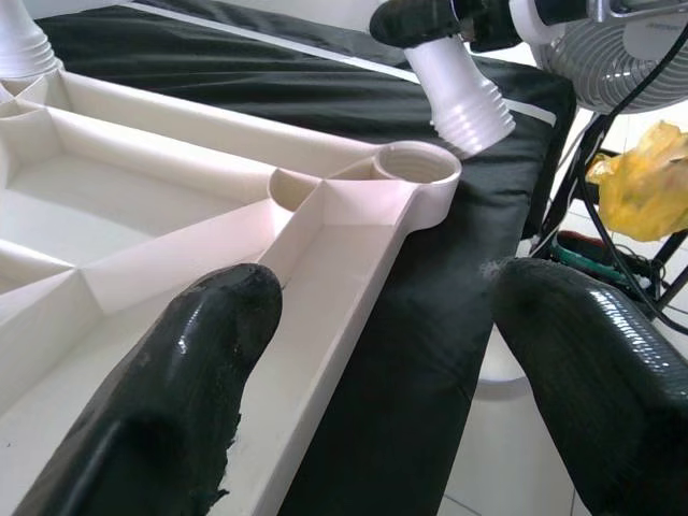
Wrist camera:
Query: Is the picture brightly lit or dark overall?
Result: Brightly lit
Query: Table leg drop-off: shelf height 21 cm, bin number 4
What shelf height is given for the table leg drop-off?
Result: 21 cm
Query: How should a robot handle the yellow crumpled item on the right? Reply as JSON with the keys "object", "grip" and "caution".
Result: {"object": "yellow crumpled item", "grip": "gentle pinch on a loose fold", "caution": "keep clear of the black cable nearby"}
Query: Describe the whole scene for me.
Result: A white plastic frame with raised walls and round corner openings lies on a black covered surface, with black gripper fingers in the foreground. Another black gripper holds a white threaded part near one corner. Off to the right are a fan, a black cable and a crumpled yellow item above a pale tiled floor.
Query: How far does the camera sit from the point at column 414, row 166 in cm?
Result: about 33.1 cm
